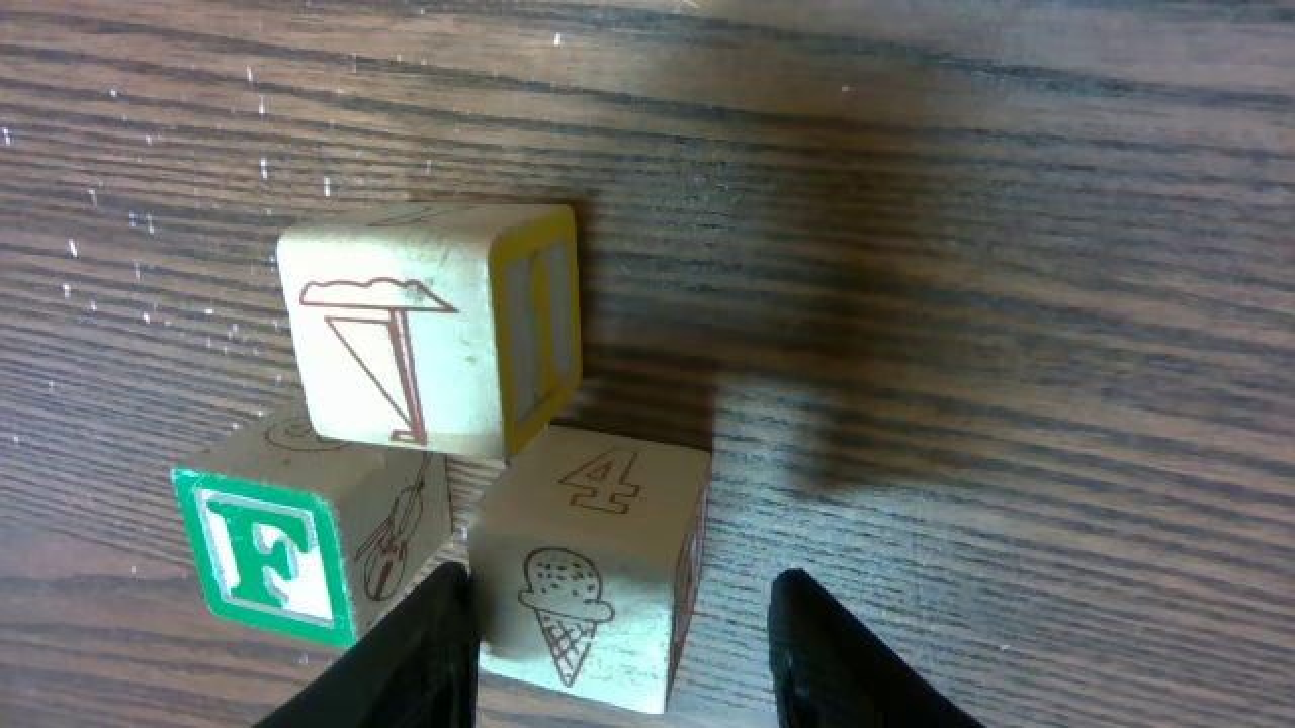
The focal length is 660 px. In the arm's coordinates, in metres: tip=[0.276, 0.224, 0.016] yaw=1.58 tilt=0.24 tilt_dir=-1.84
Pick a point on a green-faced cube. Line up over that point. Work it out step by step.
Green-faced cube: pixel (316, 512)
Going straight down, the gripper lands at: (640, 602)
Offset right in the image ≈ -0.048 m
Offset up in the image ≈ 0.010 m
Image right, in the arm's axes = (cos(yaw), sin(yaw)) = (cos(1.58), sin(1.58)) = (-0.009, 1.000)
Image up, in the arm's axes = (-sin(yaw), cos(yaw)) = (-1.000, -0.009)
Move = offset right × image right + offset up × image up = -0.048 × (-0.009, 1.000) + 0.010 × (-1.000, -0.009) = (-0.010, -0.048) m
Goal = tip + move = (0.276, 0.224) + (-0.010, -0.048) = (0.266, 0.176) m
Distance to move = √((-0.010)² + (-0.048)²) = 0.049 m
Lined up already (within 0.02 m)? 0.049 ≥ 0.02, so no
